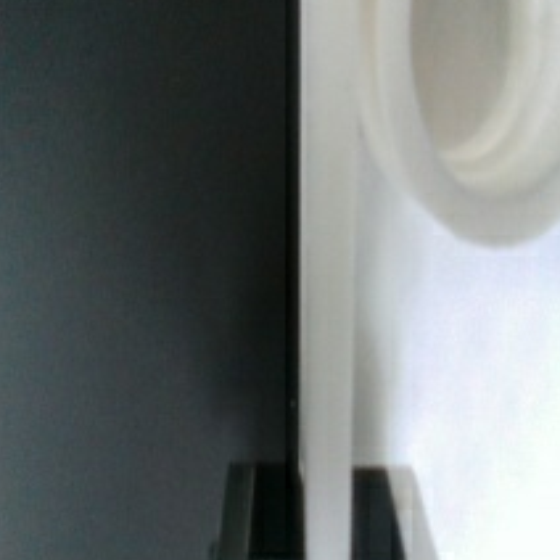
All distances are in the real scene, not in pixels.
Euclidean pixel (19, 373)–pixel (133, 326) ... 2.9 centimetres
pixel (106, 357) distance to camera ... 10.4 centimetres
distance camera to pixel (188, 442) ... 10.7 centimetres
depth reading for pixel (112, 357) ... 10.4 centimetres
